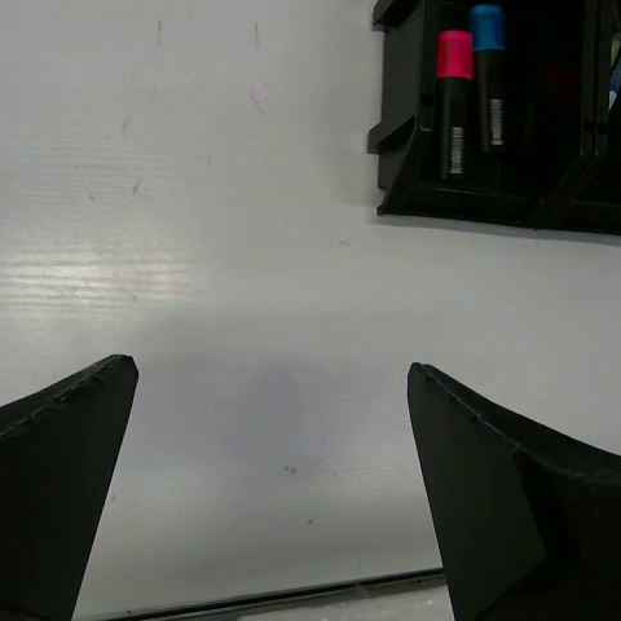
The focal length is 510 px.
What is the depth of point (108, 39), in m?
0.318
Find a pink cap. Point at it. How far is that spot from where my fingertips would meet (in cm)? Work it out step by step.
Where the fingertips would meet: at (267, 372), depth ≈ 14.9 cm
Pink cap: at (453, 42), depth ≈ 35.9 cm
Ahead = object depth - fingertip depth = 35.9 - 14.9 = 21.0 cm
Right of the fingertips ≈ 12.4 cm
Down from the fingertips ≈ -21.1 cm
Total distance = sqrt(ahead^2 + right^2 + down^2) = sqrt(21.0^2 + 12.4^2 + (-21.1)^2) = 32.2 cm
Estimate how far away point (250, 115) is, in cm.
34.0
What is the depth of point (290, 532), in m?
0.348
